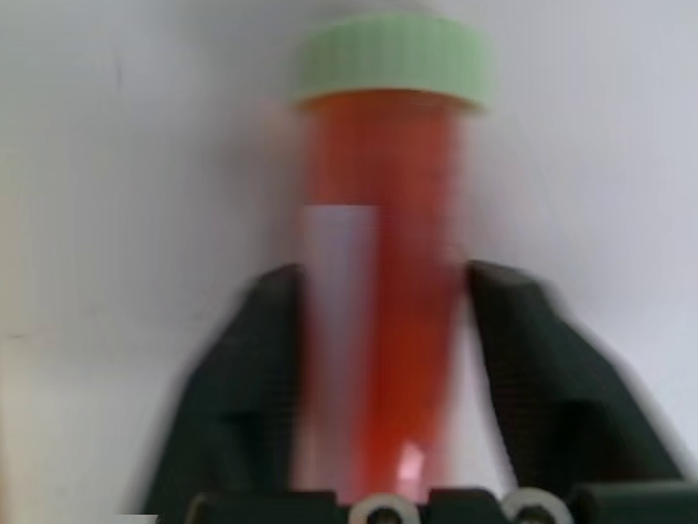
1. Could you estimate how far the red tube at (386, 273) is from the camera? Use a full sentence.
Measured from the camera, the red tube at (386, 273) is 9.2 centimetres away.
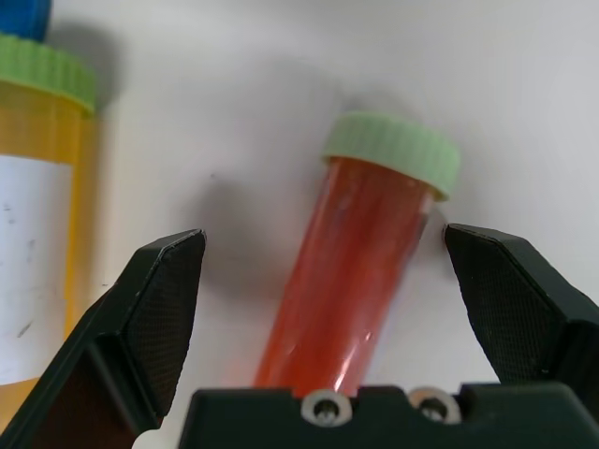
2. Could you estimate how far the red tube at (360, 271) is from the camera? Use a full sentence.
Measured from the camera, the red tube at (360, 271) is 9.0 centimetres away.
